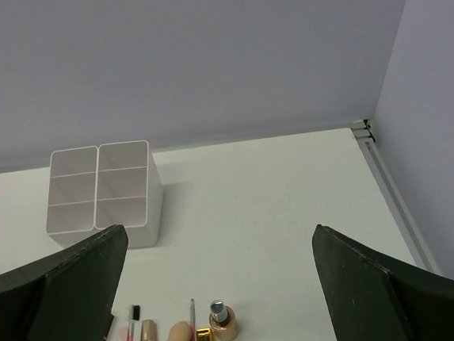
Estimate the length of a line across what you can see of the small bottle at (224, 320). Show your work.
True span ~ 3.5 cm
Endpoints: (210, 323), (235, 319)
Apparent span = sqrt((235 - 210)**2 + (323 - 319)**2) = 25 px
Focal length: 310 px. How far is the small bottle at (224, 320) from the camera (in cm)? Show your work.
Distance from the camera = focal length * true span / apparent span = 310 * 3.5 / 25 = 43.4 cm
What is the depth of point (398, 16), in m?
0.556
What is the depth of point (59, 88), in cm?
64.9
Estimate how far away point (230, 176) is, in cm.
66.4
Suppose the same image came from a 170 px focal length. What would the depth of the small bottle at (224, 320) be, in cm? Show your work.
Distance from the camera = focal length * true span / apparent span = 170 * 3.5 / 25 = 23.8 cm
